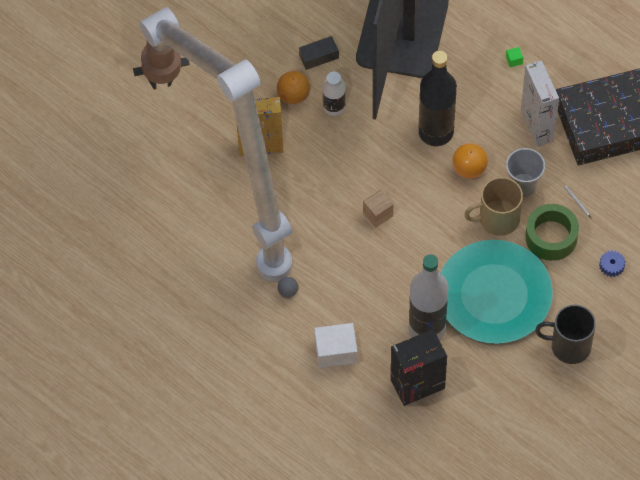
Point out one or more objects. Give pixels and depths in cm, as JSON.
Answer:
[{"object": "ball", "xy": [287, 287], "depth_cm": 548.3}, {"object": "block", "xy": [378, 208], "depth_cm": 554.7}]

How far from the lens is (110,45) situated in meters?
5.802

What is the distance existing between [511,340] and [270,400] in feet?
1.656

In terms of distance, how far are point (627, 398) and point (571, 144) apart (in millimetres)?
586

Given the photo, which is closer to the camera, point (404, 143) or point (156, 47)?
point (156, 47)

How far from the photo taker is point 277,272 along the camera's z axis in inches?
216.72

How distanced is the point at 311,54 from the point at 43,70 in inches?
22.80

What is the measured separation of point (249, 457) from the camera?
5354 millimetres

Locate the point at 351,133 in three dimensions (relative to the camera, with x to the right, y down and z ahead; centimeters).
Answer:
(6.7, -22.6, 569.4)

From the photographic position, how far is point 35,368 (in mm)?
5451

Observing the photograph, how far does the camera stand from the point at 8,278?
18.195 feet

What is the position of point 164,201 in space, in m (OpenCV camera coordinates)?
(-0.326, -0.081, 5.624)

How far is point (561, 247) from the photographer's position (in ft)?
18.070

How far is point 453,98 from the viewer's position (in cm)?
553.0

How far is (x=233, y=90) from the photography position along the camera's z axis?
196.62 inches

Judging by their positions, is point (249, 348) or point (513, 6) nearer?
point (249, 348)

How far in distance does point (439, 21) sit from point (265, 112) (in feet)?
1.684
